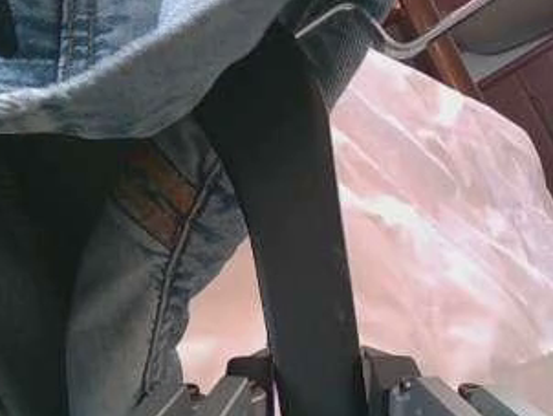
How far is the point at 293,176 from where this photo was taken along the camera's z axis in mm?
190

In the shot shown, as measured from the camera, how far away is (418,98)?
973 mm

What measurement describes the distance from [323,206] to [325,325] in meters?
0.03

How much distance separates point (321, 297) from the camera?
0.19 meters

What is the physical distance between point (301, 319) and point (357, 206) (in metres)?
0.47

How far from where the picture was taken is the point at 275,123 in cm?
18.7

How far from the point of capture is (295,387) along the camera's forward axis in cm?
18.9

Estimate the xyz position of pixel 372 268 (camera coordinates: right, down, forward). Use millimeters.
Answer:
(82, 51, 611)

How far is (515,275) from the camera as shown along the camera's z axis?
36.70 inches

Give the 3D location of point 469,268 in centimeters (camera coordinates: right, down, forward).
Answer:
(21.8, 6.8, 80.5)

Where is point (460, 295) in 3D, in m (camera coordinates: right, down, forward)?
(0.189, 0.090, 0.736)

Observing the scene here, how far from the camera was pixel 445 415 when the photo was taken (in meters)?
0.14

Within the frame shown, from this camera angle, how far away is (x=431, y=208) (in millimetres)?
841

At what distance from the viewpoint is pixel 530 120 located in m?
2.90
